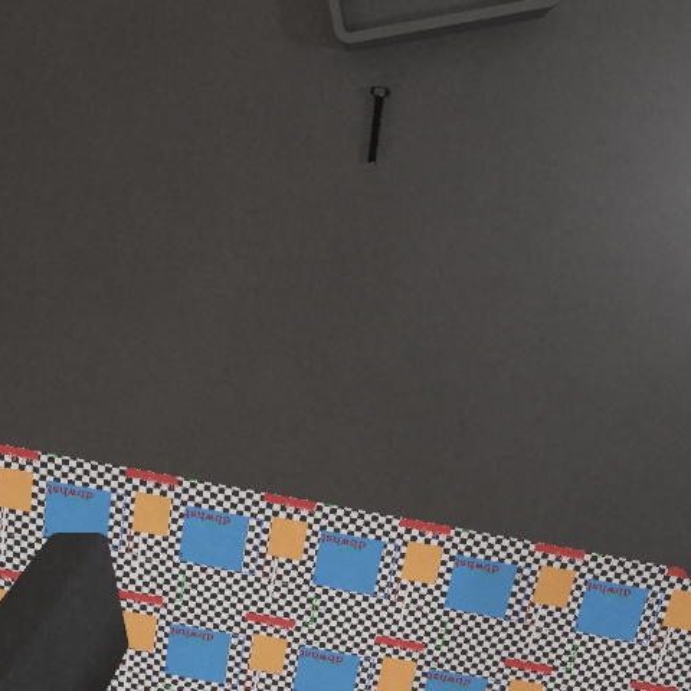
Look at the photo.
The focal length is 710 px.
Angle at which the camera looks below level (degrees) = 74
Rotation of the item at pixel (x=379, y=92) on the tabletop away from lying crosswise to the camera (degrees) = 84
